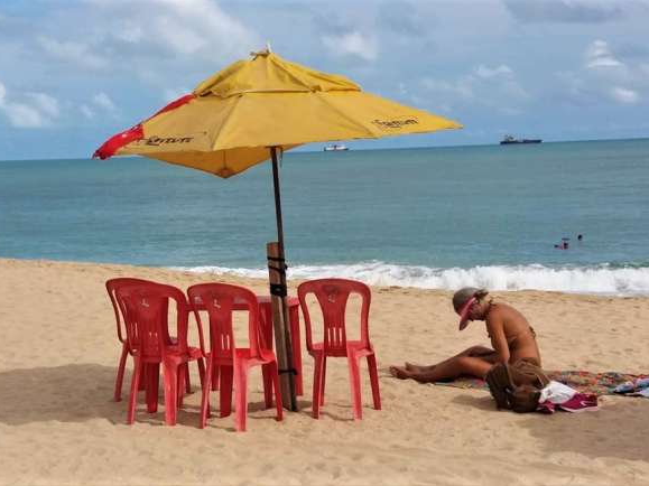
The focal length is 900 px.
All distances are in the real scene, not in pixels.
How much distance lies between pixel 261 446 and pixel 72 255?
27.3m

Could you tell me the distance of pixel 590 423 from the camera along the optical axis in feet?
22.3

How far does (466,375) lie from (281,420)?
2.03m

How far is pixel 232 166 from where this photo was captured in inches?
329

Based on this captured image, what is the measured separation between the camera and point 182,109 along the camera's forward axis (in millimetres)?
6831

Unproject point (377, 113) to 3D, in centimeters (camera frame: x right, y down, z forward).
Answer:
(39, -95, 661)

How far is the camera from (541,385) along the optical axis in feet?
23.5

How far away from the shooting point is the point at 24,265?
16.5 meters

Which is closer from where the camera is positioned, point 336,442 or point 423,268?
point 336,442

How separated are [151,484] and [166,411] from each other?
1451mm

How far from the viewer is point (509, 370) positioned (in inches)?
282

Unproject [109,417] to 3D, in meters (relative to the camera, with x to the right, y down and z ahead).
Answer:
(-1.67, 1.35, 6.99)

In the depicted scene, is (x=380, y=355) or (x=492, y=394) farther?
(x=380, y=355)

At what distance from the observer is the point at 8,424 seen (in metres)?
6.75

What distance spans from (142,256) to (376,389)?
80.2ft

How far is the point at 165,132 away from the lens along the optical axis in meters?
6.47

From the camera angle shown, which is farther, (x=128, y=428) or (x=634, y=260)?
(x=634, y=260)

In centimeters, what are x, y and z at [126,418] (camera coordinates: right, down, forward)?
(-153, 135, 694)

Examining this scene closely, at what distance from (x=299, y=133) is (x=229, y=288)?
1221mm

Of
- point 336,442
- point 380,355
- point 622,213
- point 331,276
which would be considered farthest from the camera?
point 622,213

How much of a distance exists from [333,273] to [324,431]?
16.4 m

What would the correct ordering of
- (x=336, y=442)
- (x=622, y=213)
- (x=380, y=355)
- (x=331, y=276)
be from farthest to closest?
(x=622, y=213), (x=331, y=276), (x=380, y=355), (x=336, y=442)

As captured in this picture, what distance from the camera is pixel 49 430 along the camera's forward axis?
6.55 metres
